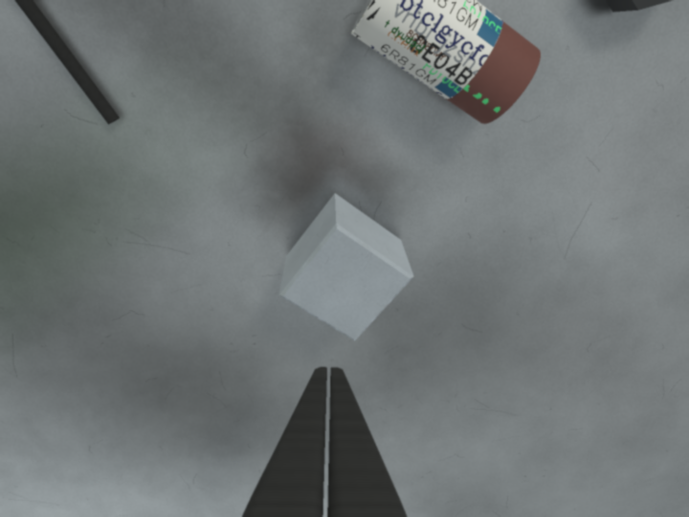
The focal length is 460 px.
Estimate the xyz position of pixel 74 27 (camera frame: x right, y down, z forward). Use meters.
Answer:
(-0.085, -0.072, 0.143)

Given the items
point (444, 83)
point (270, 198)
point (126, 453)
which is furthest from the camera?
point (126, 453)

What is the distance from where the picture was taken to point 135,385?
20.6 cm

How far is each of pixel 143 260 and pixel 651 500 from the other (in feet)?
0.959

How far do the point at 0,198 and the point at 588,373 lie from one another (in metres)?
0.254

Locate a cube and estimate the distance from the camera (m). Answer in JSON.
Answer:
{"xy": [344, 268], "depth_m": 0.147}

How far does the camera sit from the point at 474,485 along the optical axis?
0.799 feet

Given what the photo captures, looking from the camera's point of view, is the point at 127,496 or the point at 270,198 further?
the point at 127,496

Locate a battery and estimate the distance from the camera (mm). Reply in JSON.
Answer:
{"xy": [453, 51], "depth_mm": 126}

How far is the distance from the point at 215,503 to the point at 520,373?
0.562 feet

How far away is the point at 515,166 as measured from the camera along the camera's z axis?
167 mm

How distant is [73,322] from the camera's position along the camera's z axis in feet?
0.625

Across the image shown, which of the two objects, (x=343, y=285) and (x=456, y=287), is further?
(x=456, y=287)

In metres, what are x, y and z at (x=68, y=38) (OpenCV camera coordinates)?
(-0.087, -0.069, 0.144)

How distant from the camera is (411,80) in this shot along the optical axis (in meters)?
0.153

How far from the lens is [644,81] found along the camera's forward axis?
155mm

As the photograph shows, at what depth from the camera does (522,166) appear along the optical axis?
6.58 inches

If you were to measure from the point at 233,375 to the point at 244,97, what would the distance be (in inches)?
4.73

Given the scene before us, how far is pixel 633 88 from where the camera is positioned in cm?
15.6
